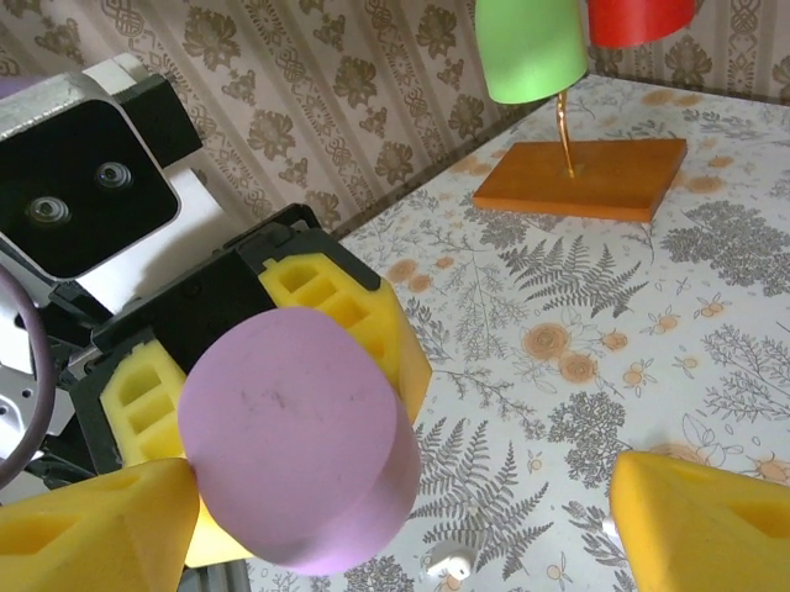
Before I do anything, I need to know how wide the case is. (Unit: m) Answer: Approximately 0.040 metres
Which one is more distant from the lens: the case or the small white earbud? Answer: The small white earbud
